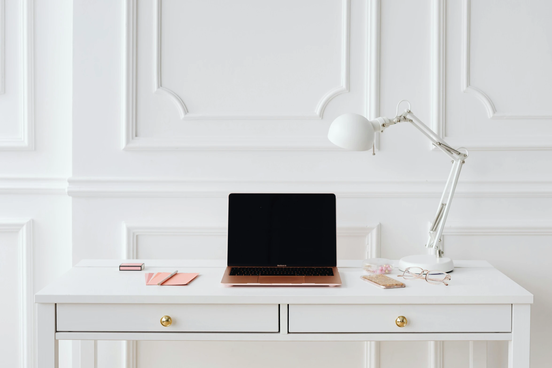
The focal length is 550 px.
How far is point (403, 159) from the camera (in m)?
1.723
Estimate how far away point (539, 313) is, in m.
1.734
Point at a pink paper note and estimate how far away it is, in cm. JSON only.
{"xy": [170, 280], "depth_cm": 141.7}
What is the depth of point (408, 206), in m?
1.731
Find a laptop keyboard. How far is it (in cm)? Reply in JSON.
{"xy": [281, 271], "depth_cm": 147.2}
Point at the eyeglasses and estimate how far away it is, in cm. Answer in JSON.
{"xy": [428, 274], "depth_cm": 146.6}
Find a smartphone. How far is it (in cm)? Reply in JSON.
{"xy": [382, 281], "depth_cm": 140.2}
